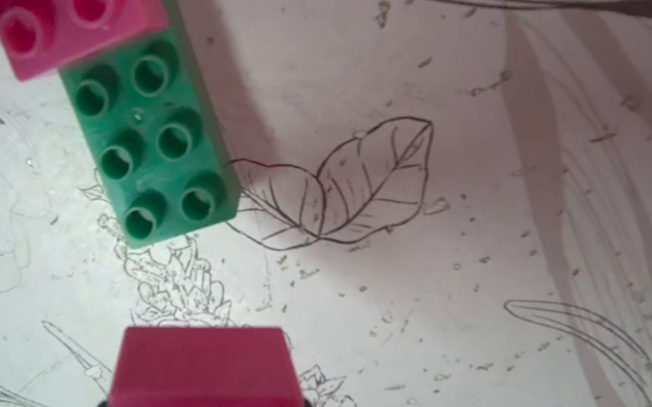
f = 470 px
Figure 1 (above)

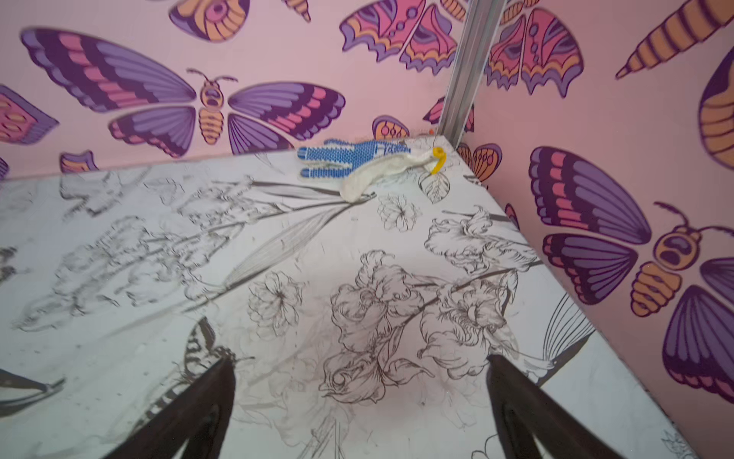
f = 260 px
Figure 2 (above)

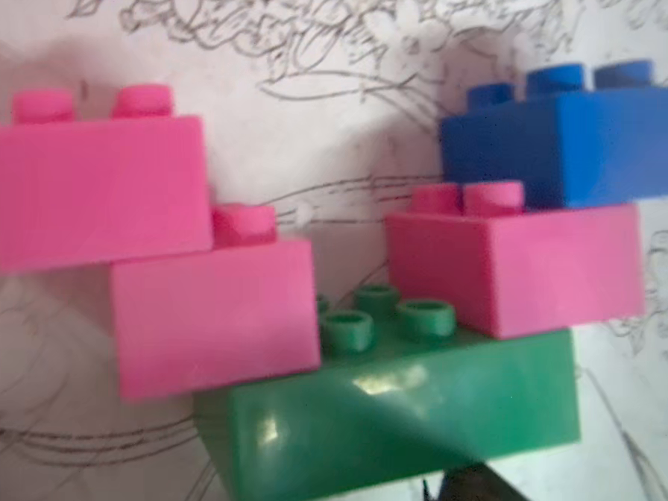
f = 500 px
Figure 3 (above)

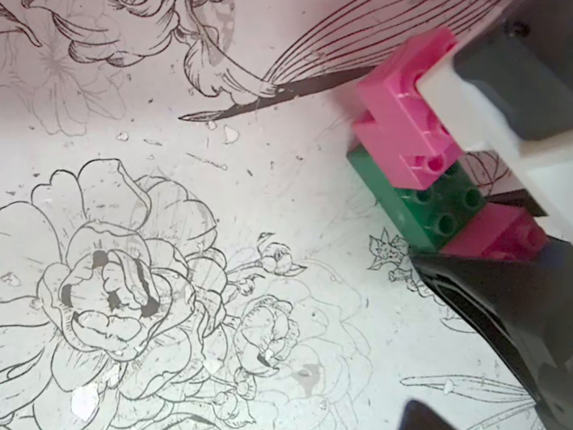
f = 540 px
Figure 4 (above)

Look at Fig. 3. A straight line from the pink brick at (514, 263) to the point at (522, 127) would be 26 millimeters long.
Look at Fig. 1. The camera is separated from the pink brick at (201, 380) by 76 millimeters.
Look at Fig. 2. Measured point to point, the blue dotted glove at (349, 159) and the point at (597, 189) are 291 millimeters apart.
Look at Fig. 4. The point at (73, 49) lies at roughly 206 millimeters from the camera.
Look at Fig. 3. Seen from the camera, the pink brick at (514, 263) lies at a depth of 99 millimeters.
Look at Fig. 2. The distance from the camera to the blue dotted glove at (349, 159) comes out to 384 millimeters.
